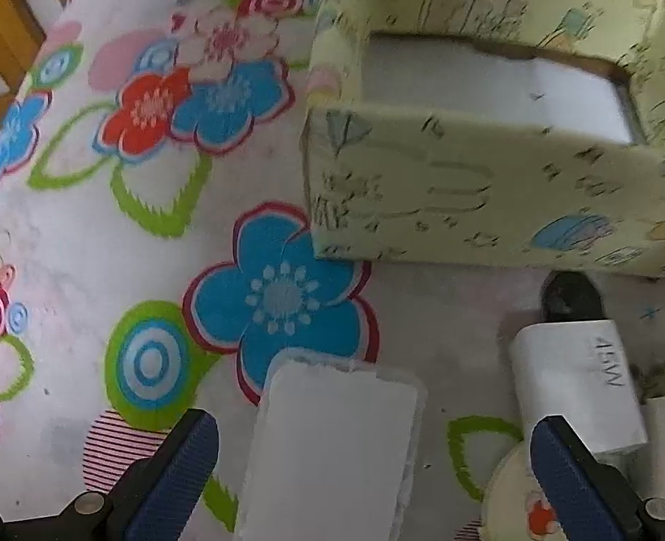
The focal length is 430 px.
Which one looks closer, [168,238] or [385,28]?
[168,238]

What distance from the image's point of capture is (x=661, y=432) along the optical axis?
5.57 inches

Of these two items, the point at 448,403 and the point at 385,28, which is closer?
the point at 448,403

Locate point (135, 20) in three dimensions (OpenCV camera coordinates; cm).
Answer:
(-15.5, -19.3, 26.8)

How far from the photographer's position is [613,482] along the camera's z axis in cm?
6.8

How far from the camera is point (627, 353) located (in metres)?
0.173

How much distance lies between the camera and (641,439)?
4.89 inches

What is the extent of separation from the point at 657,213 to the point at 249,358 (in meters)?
0.170

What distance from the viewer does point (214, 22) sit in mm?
257

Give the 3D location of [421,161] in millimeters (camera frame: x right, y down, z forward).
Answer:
(24, -30, 114)

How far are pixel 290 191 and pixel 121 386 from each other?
0.399 feet

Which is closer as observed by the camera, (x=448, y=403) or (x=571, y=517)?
(x=571, y=517)

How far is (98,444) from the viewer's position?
165 millimetres

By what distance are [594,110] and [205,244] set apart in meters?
0.237

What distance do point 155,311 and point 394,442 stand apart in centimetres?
12.0

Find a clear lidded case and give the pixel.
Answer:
(333, 473)

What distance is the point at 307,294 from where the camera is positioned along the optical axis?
18.8 cm

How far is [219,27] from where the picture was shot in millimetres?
255
